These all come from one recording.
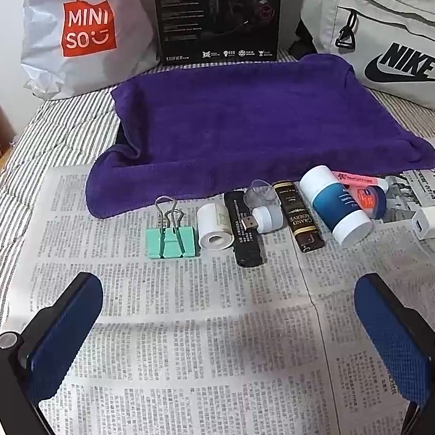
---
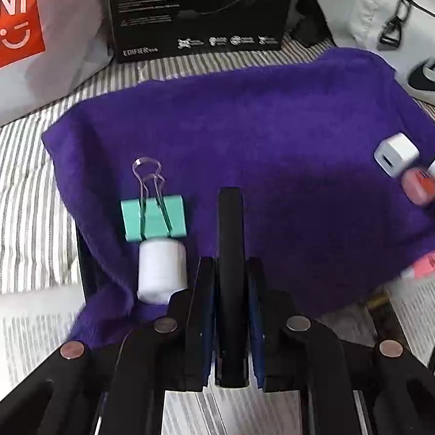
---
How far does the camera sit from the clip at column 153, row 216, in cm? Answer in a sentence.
The depth is 19.4 centimeters.
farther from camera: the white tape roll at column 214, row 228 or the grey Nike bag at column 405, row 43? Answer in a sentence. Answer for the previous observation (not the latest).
The grey Nike bag is further.
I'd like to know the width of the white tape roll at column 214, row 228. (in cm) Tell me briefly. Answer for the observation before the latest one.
Maybe 2.8 centimeters.
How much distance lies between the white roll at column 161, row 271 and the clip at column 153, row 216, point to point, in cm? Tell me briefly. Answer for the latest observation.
Around 4.5 centimeters, point to point.
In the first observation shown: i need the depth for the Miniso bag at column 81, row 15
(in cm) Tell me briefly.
Estimated at 34.7 centimeters.
